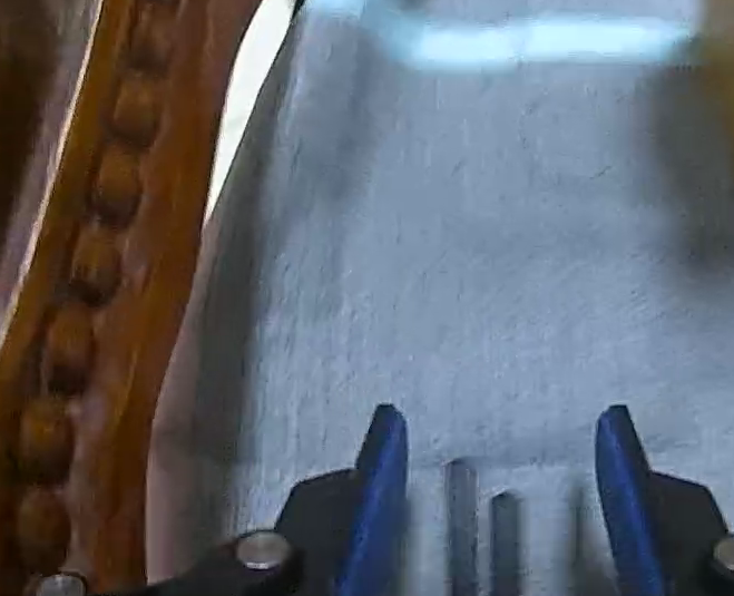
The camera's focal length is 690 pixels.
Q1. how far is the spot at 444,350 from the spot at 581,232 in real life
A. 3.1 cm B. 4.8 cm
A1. B. 4.8 cm

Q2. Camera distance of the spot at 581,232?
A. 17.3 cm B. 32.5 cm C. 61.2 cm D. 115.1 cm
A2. A. 17.3 cm

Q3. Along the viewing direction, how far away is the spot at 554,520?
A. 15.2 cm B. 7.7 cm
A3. A. 15.2 cm

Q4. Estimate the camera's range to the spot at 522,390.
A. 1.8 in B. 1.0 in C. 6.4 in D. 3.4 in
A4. C. 6.4 in

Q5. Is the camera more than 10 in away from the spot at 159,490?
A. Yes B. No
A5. B. No

